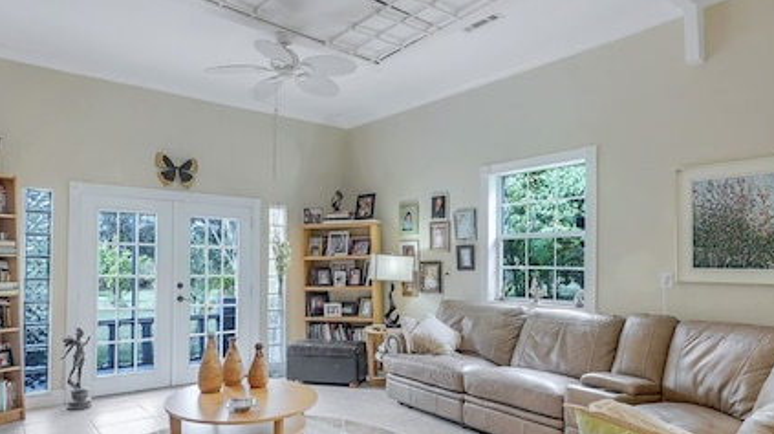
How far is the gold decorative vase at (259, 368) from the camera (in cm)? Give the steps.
Opposite edges: (258, 342), (258, 389)
True size ≈ 30.0 cm
Size in the image = 389 − 342 = 47 px
Focal length ≈ 500 px
Depth = focal length × true size / size in the image = 500 × 30.0 / 47 = 319.1 cm
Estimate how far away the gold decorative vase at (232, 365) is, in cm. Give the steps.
Opposite edges: (235, 337), (233, 388)
True size ≈ 32.1 cm
Size in the image = √((235 − 233)² + (388 − 337)²) = 51 px
Depth = focal length × true size / size in the image = 500 × 32.1 / 51 = 314.7 cm
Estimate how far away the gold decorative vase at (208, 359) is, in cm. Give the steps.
Opposite edges: (210, 332), (210, 394)
True size ≈ 37.6 cm
Size in the image = 394 − 332 = 62 px
Depth = focal length × true size / size in the image = 500 × 37.6 / 62 = 303.2 cm
